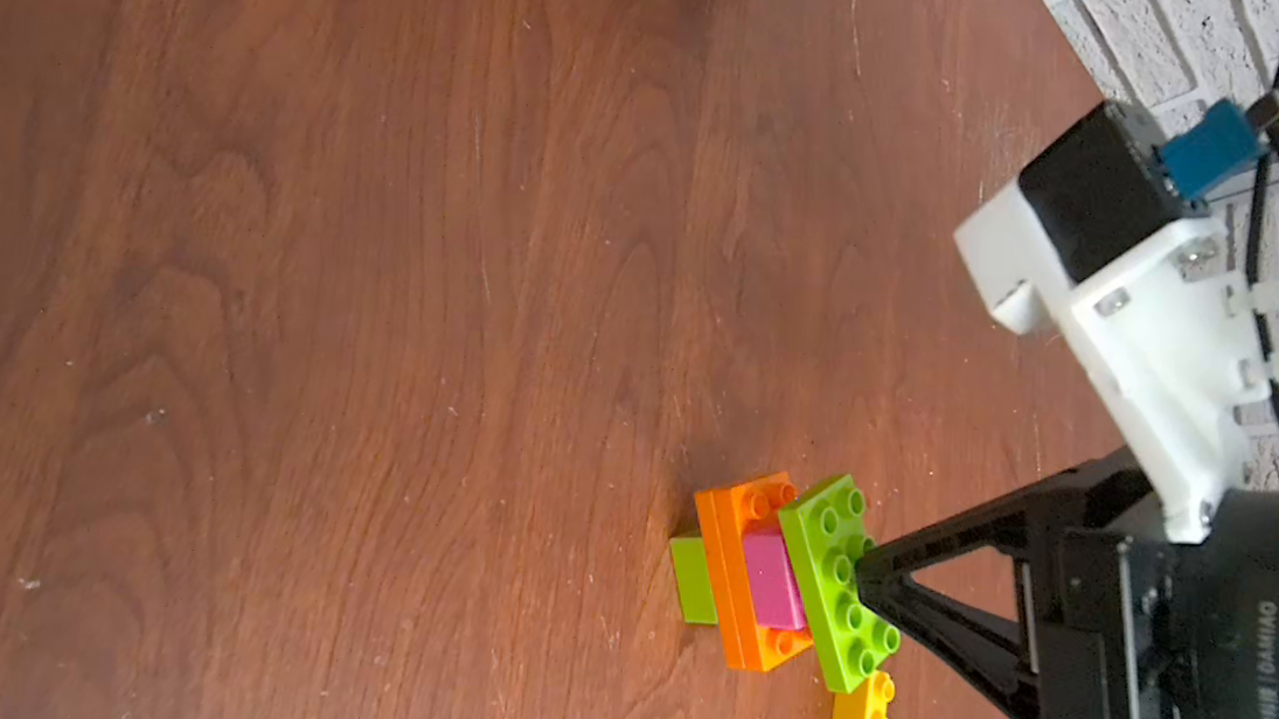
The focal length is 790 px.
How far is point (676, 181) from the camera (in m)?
0.322
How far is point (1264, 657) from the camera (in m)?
0.175
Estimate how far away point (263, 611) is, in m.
0.209
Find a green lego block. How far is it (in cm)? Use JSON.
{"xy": [824, 528], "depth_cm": 27.0}
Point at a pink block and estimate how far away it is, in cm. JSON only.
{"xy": [777, 606], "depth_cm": 28.0}
